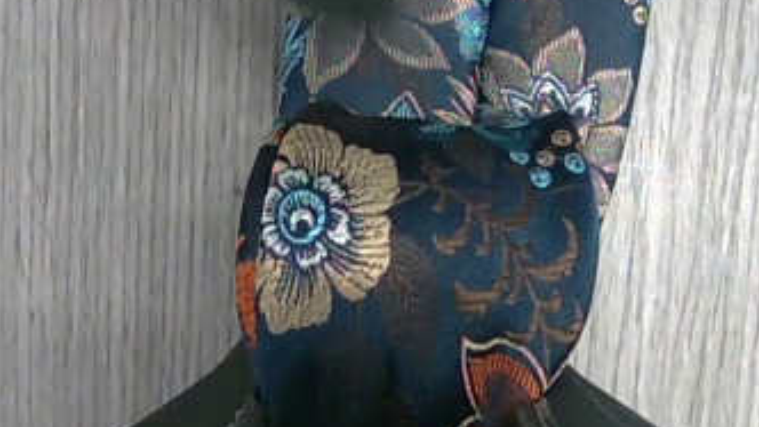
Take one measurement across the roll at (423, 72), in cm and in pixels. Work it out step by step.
True span ≈ 5.6 cm
Endpoints: (283, 43), (630, 116)
Span in pixels = √((630 − 283)² + (116 − 43)²) = 355 px
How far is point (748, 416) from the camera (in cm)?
15.7
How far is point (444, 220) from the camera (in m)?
0.097
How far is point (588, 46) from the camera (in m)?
0.142
